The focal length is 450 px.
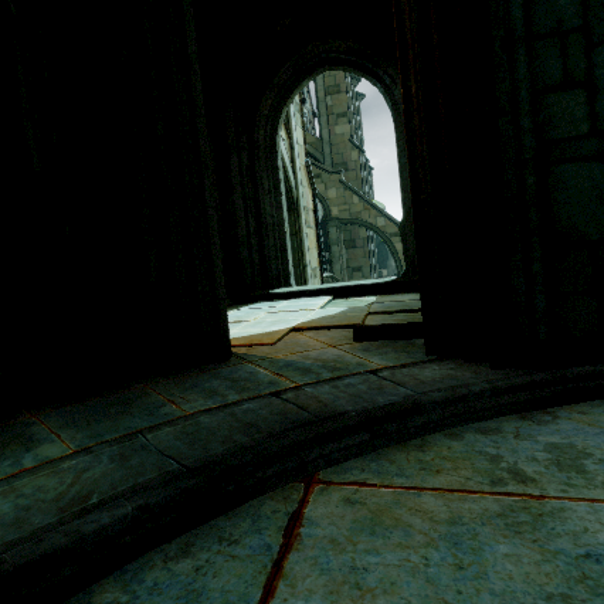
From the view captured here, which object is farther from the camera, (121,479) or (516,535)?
(121,479)

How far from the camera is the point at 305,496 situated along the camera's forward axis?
1.91m

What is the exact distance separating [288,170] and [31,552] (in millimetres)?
12001

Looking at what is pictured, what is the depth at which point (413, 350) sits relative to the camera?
394cm

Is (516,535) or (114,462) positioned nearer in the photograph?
(516,535)

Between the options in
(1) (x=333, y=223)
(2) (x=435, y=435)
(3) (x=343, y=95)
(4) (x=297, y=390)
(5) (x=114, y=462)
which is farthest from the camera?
(3) (x=343, y=95)

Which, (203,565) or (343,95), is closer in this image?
(203,565)

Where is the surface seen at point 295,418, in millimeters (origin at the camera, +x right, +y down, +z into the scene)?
(-55, 648, 2594)

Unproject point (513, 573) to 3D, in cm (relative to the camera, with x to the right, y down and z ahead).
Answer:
(60, 78, 145)

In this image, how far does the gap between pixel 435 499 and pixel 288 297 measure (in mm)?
7028

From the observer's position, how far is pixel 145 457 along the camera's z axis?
7.26 ft

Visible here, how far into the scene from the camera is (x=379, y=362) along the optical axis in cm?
367

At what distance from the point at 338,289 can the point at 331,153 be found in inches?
1005

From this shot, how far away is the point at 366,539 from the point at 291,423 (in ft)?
3.16

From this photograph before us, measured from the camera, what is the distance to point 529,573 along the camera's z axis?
4.75ft

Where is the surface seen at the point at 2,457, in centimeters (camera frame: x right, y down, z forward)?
(-164, 84, 232)

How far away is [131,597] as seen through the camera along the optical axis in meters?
1.38

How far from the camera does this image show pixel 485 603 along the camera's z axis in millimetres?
1340

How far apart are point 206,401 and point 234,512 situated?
1.26 m

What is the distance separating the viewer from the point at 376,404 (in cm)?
273

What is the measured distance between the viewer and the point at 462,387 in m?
2.71

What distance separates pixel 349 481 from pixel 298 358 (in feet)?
6.74

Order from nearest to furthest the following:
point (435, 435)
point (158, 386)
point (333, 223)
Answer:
point (435, 435), point (158, 386), point (333, 223)
